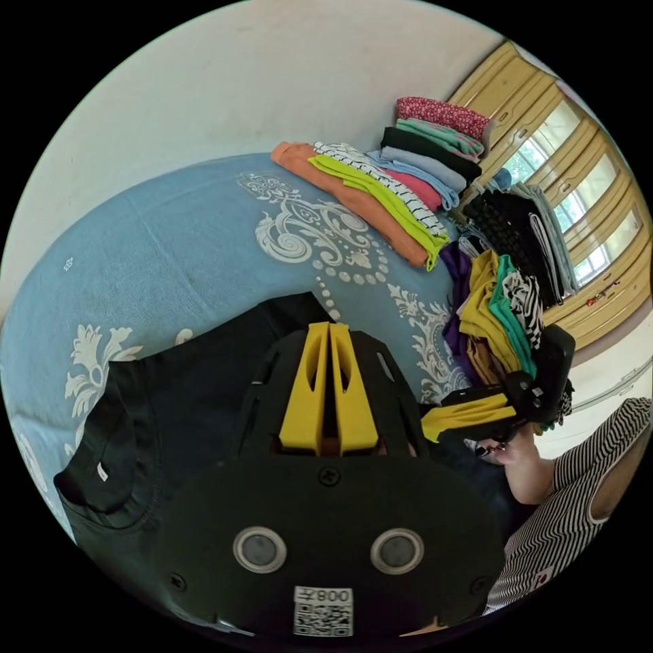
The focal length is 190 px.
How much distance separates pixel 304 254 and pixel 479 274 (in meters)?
0.436

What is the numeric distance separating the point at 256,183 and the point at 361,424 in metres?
0.464

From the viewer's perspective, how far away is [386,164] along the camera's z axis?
570 millimetres

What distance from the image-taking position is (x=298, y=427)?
0.211 feet

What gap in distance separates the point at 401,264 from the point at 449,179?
1.798 feet

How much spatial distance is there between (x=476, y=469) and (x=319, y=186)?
66.9 centimetres

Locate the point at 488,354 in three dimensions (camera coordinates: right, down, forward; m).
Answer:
(0.323, 0.045, 0.309)

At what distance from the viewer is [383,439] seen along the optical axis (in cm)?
6.1

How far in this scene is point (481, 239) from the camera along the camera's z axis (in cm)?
51.5

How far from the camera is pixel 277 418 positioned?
2.63 inches

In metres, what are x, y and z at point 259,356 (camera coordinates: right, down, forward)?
(-0.074, 0.026, 0.190)

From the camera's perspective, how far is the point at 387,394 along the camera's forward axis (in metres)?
0.077

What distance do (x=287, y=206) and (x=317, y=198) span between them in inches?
3.66

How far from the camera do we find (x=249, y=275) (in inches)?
9.17

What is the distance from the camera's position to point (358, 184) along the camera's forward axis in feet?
1.073

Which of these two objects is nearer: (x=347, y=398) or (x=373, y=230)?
(x=347, y=398)

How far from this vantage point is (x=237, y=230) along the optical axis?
9.90 inches

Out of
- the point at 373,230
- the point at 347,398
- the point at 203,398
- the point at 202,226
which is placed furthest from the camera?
the point at 373,230

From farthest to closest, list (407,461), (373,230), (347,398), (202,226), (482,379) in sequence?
(373,230), (482,379), (202,226), (347,398), (407,461)

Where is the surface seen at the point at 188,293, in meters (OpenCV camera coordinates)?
(-0.172, -0.047, 0.191)

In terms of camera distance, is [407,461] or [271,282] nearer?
[407,461]

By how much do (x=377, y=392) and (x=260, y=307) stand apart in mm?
173

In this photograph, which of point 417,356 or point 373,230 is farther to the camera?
point 373,230
